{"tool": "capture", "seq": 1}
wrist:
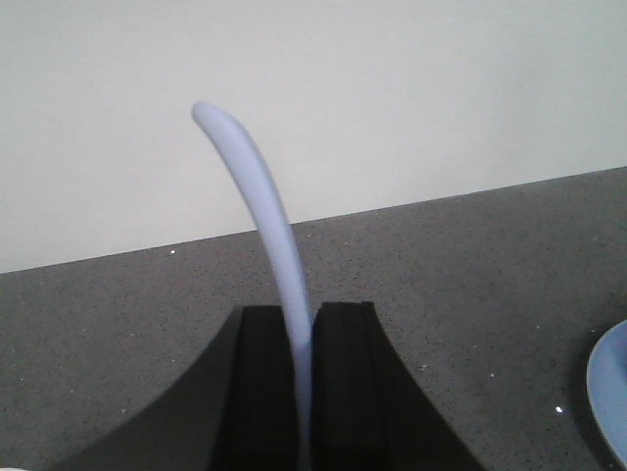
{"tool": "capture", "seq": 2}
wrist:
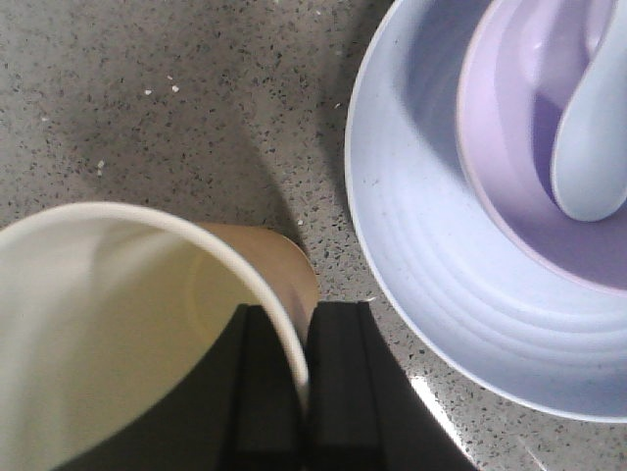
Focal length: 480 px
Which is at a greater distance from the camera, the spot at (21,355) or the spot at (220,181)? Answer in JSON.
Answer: {"estimate": "spot at (220,181)"}
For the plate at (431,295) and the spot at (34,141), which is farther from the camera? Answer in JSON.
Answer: {"estimate": "spot at (34,141)"}
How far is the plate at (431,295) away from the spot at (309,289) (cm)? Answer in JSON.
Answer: {"estimate_cm": 6.6}
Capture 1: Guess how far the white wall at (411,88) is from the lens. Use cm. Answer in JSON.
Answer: {"estimate_cm": 60.1}
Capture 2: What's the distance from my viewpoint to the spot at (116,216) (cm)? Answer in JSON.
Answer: {"estimate_cm": 9.5}
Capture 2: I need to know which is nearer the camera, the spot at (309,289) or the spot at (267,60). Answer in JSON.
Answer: {"estimate": "spot at (309,289)"}
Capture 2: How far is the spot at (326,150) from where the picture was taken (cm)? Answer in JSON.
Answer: {"estimate_cm": 24.1}
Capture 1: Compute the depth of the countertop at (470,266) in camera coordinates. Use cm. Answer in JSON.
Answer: {"estimate_cm": 55.8}
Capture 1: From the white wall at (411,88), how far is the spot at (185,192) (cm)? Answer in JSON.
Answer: {"estimate_cm": 31.5}
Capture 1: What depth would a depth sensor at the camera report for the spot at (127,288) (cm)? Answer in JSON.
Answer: {"estimate_cm": 59.3}
